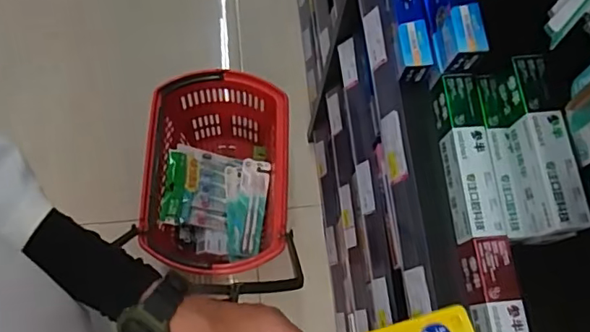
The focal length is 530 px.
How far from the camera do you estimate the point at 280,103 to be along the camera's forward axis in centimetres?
126.2

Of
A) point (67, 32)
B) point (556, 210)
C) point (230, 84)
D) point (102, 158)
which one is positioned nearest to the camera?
point (556, 210)

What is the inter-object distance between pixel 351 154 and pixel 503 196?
510 millimetres

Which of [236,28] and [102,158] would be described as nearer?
[236,28]

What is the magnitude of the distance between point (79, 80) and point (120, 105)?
0.552 ft

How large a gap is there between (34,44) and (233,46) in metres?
0.69

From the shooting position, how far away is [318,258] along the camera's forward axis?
4.868 ft

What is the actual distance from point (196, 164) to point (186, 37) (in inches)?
30.21

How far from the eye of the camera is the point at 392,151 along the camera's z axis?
0.77 metres

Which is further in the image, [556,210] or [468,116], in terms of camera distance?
[468,116]

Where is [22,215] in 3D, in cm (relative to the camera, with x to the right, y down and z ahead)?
(-21.8, 4.0, 41.5)

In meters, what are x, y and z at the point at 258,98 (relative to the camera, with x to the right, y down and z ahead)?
(-0.089, -0.163, 1.297)

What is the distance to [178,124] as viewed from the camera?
1324mm

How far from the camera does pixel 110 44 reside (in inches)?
72.39

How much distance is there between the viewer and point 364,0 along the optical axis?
861 mm

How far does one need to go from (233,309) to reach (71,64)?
1.69 meters

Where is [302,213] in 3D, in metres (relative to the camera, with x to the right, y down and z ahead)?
(0.021, 0.133, 1.519)

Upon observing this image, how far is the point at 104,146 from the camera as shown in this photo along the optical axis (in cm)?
204.1

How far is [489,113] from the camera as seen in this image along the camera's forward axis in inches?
29.28

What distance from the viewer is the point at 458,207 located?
724mm

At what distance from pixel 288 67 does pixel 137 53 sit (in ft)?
1.77

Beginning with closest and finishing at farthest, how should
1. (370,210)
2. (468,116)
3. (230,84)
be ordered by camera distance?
(468,116) → (370,210) → (230,84)

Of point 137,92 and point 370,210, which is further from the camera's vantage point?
point 137,92
